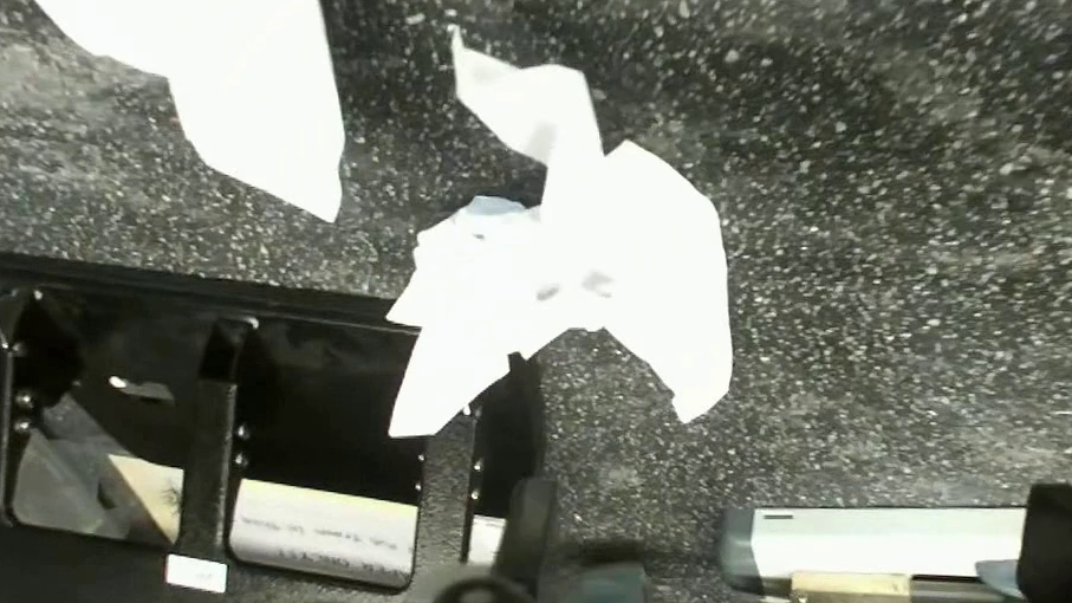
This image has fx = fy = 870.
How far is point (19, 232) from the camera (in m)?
0.400
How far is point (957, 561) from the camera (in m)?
0.432
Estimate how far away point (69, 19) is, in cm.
29.0
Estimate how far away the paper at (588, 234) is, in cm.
35.7
